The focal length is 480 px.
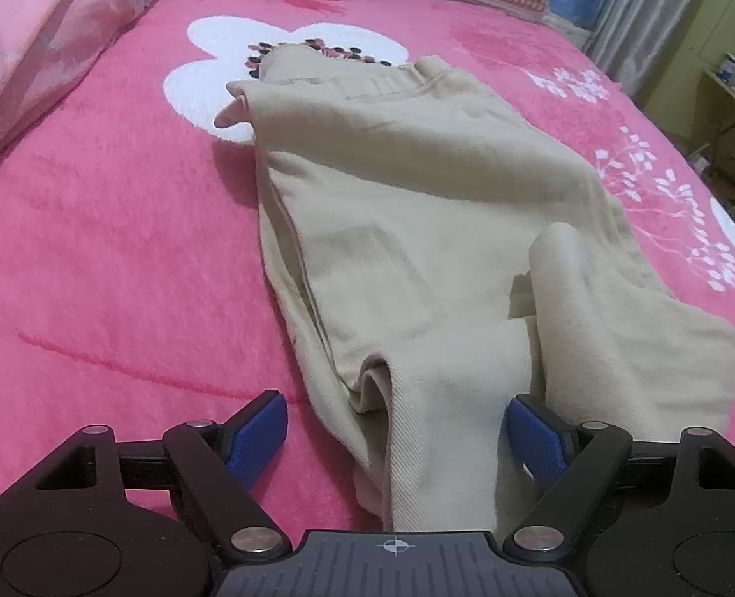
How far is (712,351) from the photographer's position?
0.183 meters

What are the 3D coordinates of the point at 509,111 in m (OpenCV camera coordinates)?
(0.090, -0.120, 0.276)

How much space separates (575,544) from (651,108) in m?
2.069

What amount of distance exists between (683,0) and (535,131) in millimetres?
1570

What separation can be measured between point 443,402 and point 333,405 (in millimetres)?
48

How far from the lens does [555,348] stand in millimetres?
147

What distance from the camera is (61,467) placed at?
0.261ft

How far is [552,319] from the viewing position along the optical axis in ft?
0.504

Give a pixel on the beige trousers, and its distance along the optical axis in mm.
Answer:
[429, 226], 222 mm

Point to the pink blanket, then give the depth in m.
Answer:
[77, 284], 0.176 m

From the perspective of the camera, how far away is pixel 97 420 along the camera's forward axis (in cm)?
14.8

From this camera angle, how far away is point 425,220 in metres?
0.223

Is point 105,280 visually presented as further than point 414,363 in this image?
Yes

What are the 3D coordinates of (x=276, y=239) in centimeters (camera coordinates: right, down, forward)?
(-4.2, -2.7, 21.3)

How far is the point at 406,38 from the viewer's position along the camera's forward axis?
428 millimetres

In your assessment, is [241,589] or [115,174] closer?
[241,589]

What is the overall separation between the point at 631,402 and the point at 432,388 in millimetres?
61

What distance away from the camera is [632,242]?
10.72 inches

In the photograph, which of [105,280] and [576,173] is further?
[576,173]
